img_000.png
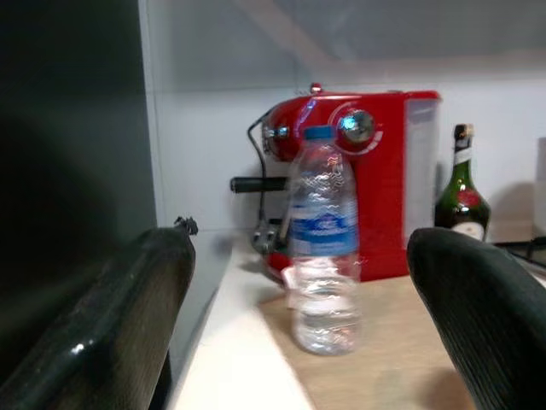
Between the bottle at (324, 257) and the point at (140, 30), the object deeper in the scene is the point at (140, 30).
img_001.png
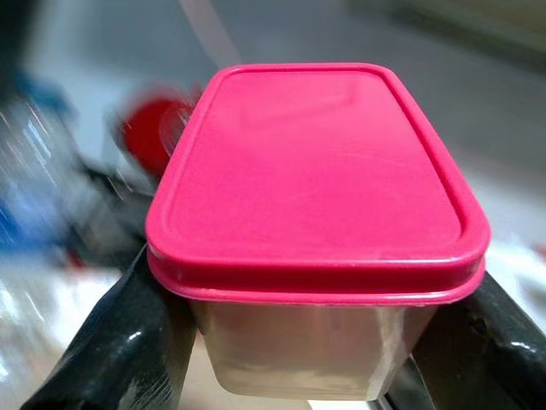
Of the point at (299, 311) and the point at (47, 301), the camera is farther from the point at (47, 301).
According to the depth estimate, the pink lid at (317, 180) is 2.7 inches from the camera.
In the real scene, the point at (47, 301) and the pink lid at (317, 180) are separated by 9.5 inches, point to point.
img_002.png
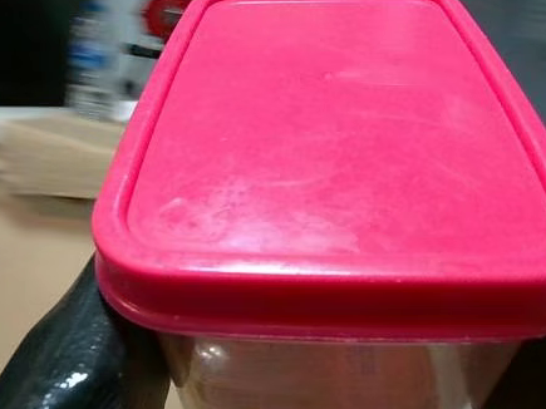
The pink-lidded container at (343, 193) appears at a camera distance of 2.5 inches.
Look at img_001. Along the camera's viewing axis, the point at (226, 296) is 2.2 inches out.
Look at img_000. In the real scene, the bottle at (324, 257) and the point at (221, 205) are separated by 16.8 inches, point to point.
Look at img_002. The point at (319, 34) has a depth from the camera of 3.8 inches.
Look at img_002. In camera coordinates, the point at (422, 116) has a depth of 2.9 inches.
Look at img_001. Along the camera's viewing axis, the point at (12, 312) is 8.9 inches out.
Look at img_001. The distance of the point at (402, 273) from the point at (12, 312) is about 10.4 inches.
